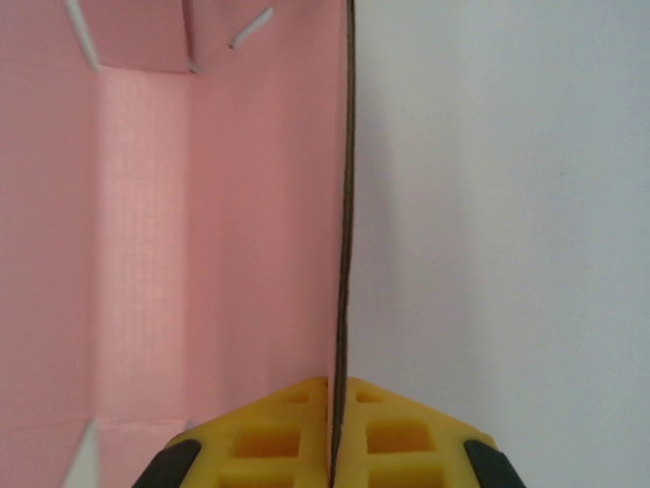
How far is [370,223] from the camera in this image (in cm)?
21.3

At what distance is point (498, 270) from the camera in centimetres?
25.4

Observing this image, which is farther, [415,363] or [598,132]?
[598,132]

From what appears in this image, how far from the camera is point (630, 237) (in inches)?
12.30

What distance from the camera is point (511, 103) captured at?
254 mm

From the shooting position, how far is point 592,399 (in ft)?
0.981

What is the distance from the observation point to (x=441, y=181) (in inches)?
9.15

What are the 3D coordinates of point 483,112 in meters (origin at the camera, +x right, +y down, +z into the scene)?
(0.097, -0.081, 0.245)

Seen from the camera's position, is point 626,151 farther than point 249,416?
Yes

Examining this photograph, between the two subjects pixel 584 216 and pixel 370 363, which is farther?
pixel 584 216

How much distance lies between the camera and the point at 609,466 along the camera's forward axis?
12.23 inches

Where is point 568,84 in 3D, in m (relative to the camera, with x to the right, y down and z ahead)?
(0.170, -0.111, 0.276)

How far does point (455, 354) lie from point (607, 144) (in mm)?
203

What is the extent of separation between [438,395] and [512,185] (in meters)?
0.141

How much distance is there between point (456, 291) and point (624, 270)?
0.172 metres

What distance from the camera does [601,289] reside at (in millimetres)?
300

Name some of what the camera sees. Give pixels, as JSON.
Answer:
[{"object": "paper box", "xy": [203, 224]}]

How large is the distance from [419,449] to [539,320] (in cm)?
24.3
